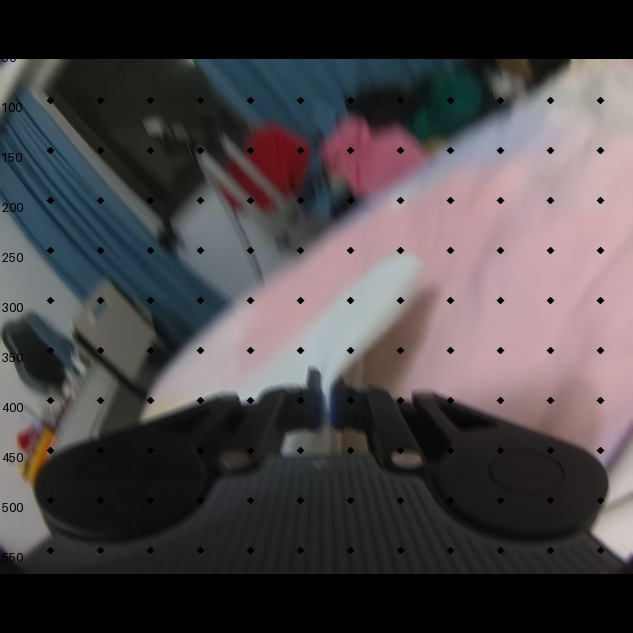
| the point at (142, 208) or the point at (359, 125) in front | the point at (359, 125) |
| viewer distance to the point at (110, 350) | 99.9 centimeters |
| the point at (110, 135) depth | 118.0 centimeters |
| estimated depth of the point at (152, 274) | 150.0 centimeters |
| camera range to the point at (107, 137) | 118.3 centimeters |
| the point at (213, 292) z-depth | 169.5 centimeters |
